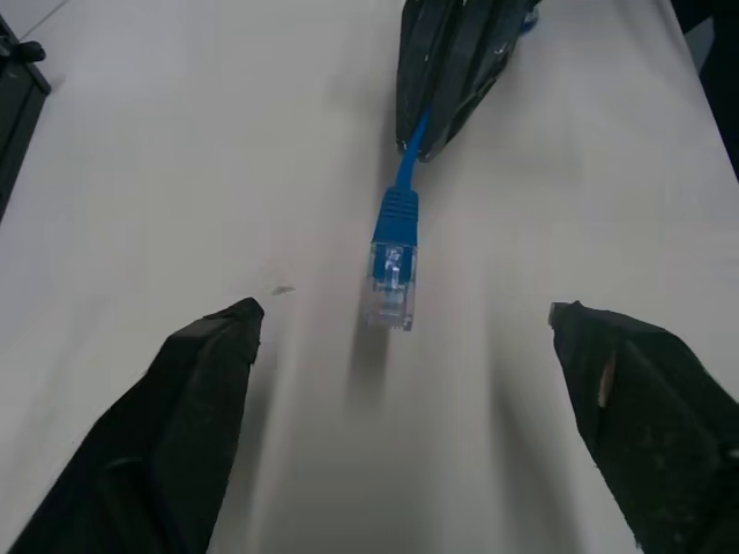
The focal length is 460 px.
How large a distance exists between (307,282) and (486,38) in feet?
0.311

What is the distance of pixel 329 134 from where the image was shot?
205 millimetres

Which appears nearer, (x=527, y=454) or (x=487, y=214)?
(x=527, y=454)

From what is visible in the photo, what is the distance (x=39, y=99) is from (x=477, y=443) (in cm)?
27.9

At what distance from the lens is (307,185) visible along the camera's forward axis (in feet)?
0.619

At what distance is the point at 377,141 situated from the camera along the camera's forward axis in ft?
0.655

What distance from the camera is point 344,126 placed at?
8.17 inches

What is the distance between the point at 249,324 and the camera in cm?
9.8

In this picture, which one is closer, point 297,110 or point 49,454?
point 49,454

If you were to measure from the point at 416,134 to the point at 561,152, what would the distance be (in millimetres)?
87

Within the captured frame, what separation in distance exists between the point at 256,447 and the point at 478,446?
0.063m

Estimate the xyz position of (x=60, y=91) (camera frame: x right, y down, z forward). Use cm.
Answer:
(-17.4, -10.7, 25.3)

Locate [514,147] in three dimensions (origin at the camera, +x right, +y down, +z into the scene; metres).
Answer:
(0.061, -0.056, 0.191)

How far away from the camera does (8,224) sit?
19.6cm

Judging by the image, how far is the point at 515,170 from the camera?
184 mm

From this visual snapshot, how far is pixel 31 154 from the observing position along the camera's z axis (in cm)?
22.4

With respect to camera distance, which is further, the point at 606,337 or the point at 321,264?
the point at 321,264

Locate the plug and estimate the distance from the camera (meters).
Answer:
(393, 260), 0.106 meters
